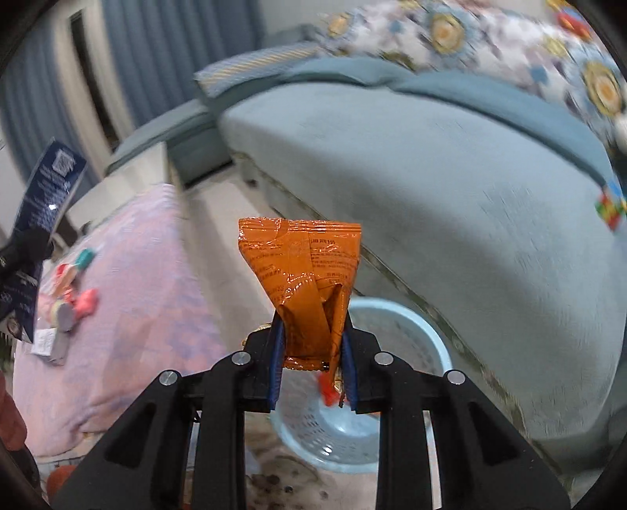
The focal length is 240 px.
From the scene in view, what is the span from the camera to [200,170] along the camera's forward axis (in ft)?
4.27

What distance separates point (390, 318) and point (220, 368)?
1.133 ft

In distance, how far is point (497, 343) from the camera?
0.864 feet

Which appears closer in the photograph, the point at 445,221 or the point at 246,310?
the point at 445,221

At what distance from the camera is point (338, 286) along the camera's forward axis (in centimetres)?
9.8

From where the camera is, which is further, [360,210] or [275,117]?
[275,117]

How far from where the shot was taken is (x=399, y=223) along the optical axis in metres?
0.36

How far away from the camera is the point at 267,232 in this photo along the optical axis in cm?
11.8

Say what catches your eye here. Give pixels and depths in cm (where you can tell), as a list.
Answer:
- puzzle cube (609,206)
- light blue perforated trash basket (427,333): 32.3 cm
- orange snack wrapper (303,275): 10.0 cm

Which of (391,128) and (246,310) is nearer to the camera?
(391,128)

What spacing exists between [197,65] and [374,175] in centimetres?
229.4

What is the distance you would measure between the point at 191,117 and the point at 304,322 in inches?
55.57

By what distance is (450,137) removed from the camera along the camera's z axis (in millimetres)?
352

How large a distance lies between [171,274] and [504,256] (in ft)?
1.37

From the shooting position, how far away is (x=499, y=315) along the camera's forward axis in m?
0.24

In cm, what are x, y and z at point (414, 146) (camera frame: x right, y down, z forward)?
(17.2, -18.5, 35.8)

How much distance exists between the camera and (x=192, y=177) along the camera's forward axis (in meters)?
1.30

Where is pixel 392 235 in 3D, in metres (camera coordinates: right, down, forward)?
(0.134, -0.033, 0.393)
